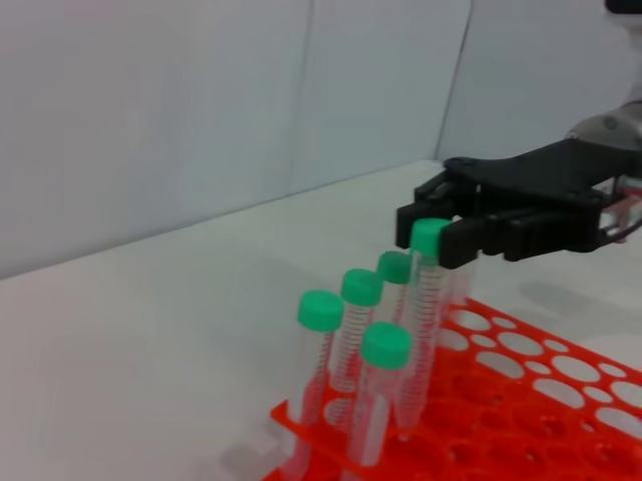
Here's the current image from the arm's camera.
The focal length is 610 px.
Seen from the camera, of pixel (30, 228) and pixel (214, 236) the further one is pixel (214, 236).
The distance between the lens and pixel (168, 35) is 51.4 cm.
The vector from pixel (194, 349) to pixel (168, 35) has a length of 26.5 cm.
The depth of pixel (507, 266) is 65.4 cm.
